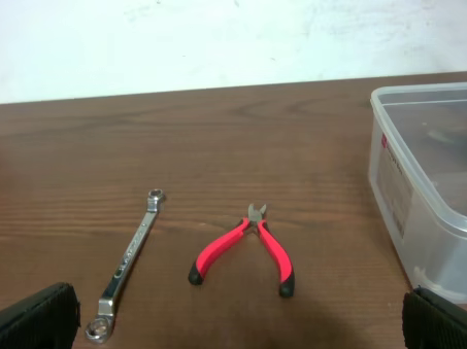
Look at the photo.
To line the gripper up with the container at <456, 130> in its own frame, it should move 21.5 centimetres to the right and 2.4 centimetres down.
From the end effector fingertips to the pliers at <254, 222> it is 23.0 centimetres.
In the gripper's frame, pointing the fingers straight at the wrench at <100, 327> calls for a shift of 10.8 centimetres to the left and 13.9 centimetres down.
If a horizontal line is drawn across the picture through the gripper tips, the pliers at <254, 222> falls above it.
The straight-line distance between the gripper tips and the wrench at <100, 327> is 20.9 centimetres.
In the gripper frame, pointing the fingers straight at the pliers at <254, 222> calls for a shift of 1.2 centimetres to the right and 10.3 centimetres down.
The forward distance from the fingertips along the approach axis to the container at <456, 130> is 25.3 centimetres.
